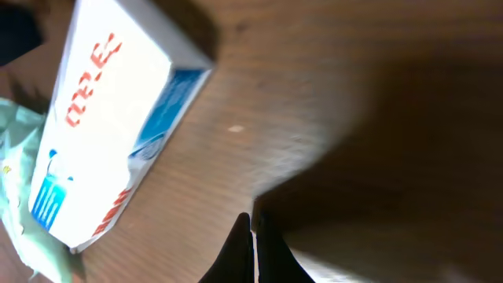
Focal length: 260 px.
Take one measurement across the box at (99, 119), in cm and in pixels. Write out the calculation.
Actual size: about 4.9 cm
Opposite edges: (53, 90), (157, 156)
Size in pixels = sqrt((157 - 53)^2 + (156 - 90)^2) = 123 px
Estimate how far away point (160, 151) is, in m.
0.12
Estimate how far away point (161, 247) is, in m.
0.13
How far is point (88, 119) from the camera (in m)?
0.10
